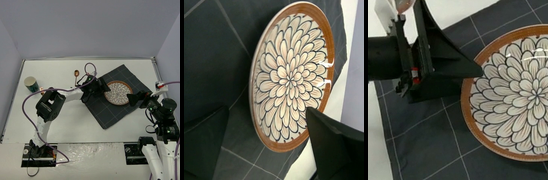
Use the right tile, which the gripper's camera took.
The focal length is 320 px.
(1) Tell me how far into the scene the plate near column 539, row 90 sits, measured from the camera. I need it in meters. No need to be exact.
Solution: 0.44 m or so.
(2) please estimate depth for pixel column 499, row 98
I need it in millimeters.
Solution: Approximately 459 mm.
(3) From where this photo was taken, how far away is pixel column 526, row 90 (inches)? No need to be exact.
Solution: Somewhere near 18 in.
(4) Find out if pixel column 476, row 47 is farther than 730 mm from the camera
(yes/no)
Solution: no
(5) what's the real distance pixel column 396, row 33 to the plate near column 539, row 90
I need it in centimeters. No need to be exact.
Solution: Somewhere around 21 cm.
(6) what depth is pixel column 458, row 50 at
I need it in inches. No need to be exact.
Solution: Maybe 16 in.
